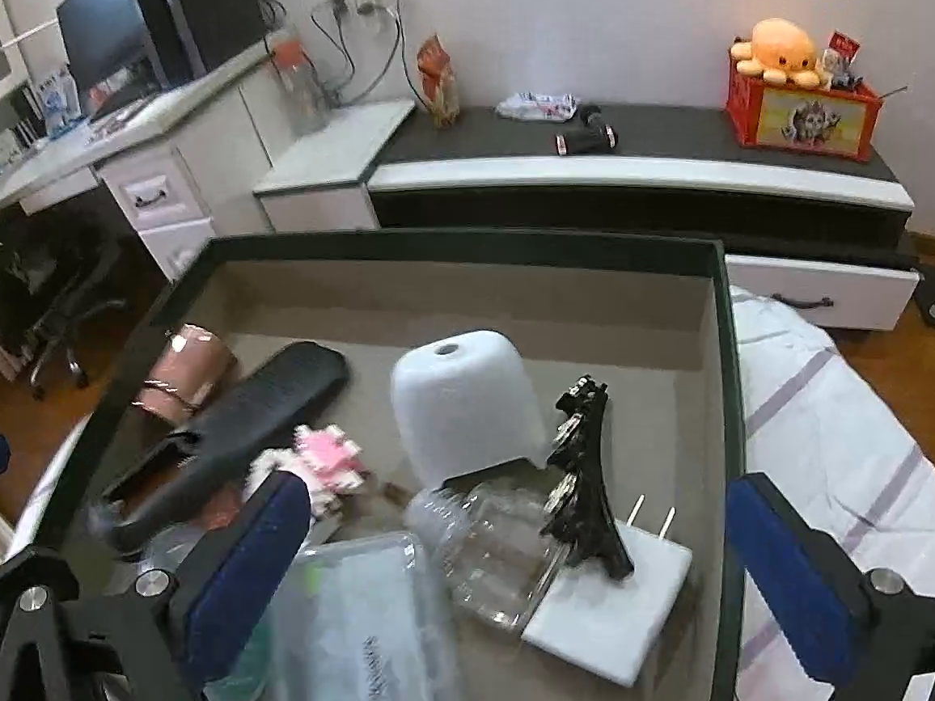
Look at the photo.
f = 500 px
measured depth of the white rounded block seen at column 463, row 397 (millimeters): 168
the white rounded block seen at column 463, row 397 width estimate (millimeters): 50
